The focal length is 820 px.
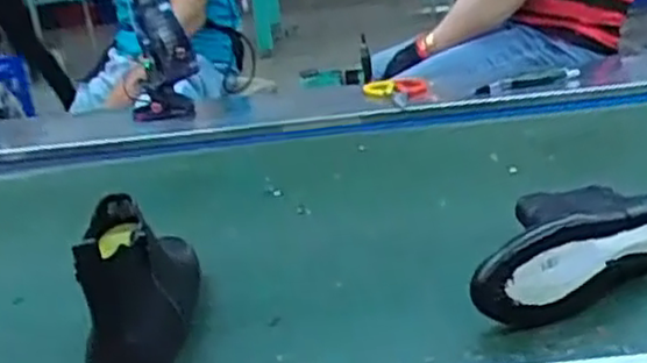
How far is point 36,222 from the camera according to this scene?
1.38m

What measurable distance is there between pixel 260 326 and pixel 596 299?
314 mm

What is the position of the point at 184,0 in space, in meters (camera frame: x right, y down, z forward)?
(-0.338, -0.440, 2.008)

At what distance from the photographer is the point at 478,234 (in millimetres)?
928

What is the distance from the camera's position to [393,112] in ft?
4.42

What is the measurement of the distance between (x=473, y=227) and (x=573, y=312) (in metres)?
0.24

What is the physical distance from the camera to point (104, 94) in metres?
2.21

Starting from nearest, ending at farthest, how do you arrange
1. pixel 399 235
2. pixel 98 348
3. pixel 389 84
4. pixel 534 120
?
pixel 98 348, pixel 399 235, pixel 534 120, pixel 389 84

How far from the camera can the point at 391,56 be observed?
69.59 inches

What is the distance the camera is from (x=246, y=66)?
2.21m

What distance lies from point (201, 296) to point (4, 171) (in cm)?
67.8

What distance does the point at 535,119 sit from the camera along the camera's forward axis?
1296 millimetres

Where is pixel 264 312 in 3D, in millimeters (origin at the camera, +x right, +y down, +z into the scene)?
(-57, 128, 798)

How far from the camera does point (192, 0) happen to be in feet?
6.65

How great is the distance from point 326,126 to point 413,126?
141 mm

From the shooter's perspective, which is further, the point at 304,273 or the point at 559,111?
the point at 559,111

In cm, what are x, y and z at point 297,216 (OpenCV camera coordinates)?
(-3.3, 4.5, 103.1)

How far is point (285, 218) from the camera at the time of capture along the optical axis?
3.390ft

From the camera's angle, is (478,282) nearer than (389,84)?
Yes

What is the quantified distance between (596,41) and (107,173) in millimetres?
970

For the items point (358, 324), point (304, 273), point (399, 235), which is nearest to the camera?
point (358, 324)

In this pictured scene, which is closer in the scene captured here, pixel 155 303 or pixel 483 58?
pixel 155 303

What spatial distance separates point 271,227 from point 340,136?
332 mm
